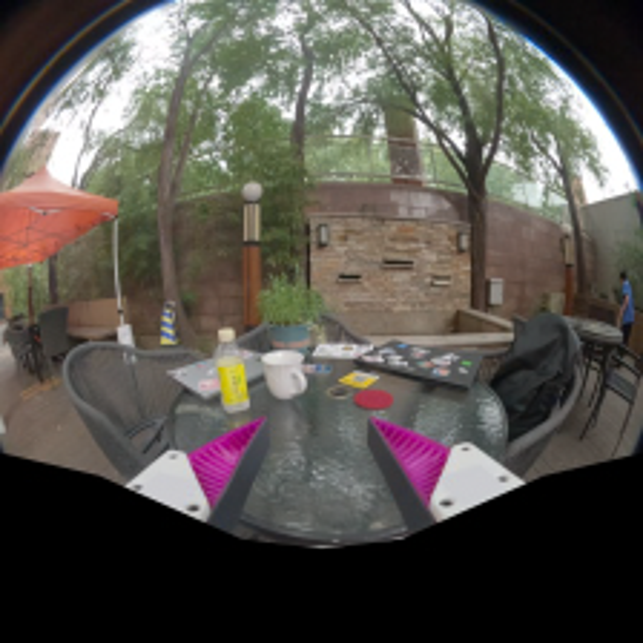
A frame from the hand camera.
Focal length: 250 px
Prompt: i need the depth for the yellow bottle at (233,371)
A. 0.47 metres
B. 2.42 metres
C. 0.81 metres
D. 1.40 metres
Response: A

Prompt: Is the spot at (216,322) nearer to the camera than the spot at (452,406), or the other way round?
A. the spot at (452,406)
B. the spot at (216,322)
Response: A

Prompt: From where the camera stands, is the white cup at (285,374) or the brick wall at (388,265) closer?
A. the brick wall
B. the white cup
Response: B

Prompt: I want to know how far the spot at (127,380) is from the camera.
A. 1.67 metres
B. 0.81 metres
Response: B

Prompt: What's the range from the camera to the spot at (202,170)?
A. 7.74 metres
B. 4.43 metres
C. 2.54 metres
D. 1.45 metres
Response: C

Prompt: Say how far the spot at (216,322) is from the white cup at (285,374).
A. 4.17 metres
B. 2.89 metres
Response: B

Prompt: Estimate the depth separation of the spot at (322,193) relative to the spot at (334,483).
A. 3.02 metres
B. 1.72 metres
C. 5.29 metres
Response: A

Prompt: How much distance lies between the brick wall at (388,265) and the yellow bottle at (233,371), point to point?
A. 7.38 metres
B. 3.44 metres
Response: B

